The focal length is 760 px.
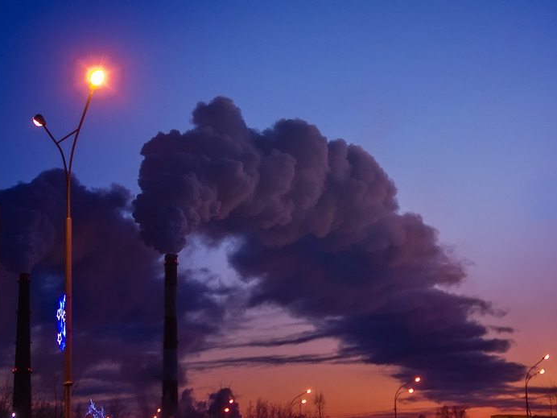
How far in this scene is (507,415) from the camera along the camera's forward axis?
1763 inches

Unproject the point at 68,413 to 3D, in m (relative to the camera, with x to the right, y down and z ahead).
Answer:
(-5.15, 5.02, 18.69)

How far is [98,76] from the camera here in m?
18.4

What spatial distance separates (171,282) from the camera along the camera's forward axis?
6310 cm

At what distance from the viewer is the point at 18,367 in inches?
2491

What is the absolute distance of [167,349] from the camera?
6253 cm

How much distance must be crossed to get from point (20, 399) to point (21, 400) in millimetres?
149

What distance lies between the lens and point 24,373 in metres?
63.5

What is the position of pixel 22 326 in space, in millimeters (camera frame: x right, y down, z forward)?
(-21228, 9760, 63159)

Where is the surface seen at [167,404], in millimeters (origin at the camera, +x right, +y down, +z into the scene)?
(-9259, 16237, 63344)

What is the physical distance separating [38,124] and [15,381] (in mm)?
48474

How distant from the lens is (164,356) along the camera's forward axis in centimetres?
6284

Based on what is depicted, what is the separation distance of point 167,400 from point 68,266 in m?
46.0

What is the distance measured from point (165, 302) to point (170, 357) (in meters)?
4.48

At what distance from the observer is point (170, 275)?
63006mm

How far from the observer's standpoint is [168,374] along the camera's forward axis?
62.6 metres

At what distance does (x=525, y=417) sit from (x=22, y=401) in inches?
1598
